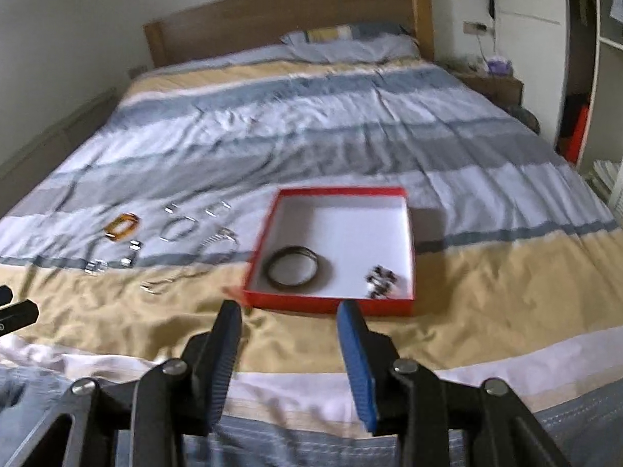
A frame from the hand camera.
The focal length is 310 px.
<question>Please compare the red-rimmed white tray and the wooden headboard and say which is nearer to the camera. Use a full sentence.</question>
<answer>The red-rimmed white tray and the wooden headboard differ in depth, and the closer of them is the red-rimmed white tray.</answer>
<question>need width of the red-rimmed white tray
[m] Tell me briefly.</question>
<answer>In reality, the red-rimmed white tray is 0.223 meters wide.</answer>
